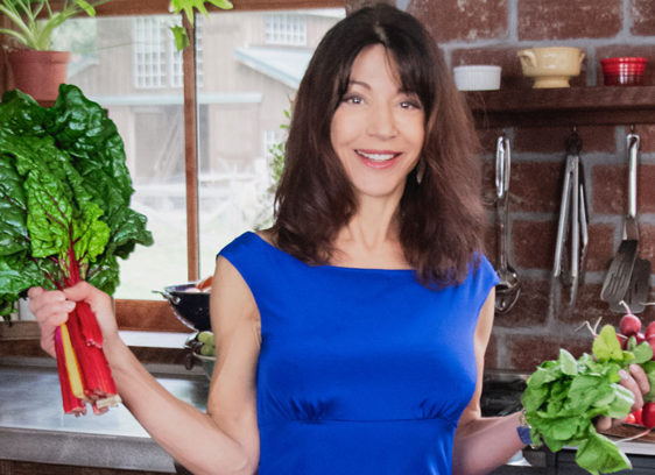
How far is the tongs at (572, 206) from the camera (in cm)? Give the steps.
Edge pixels: (578, 134), (561, 294)
Physical span: about 35.3 cm
Apparent span = sqrt((578 - 561)^2 + (294 - 134)^2) = 161 px
Focal length: about 850 px
Distance from the camera = focal length * physical span / apparent span = 850 * 35.3 / 161 = 186.4 cm
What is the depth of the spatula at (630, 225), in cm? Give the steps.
Edge pixels: (639, 134), (610, 304)
Physical span: about 37.8 cm
Apparent span = sqrt((639 - 610)^2 + (304 - 134)^2) = 172 px
Distance from the camera = focal length * physical span / apparent span = 850 * 37.8 / 172 = 186.8 cm
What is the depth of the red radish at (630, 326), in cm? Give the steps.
Edge pixels: (628, 313), (628, 336)
Physical span: about 4.1 cm
Apparent span = 336 - 313 = 23 px
Distance from the camera = focal length * physical span / apparent span = 850 * 4.1 / 23 = 151.5 cm
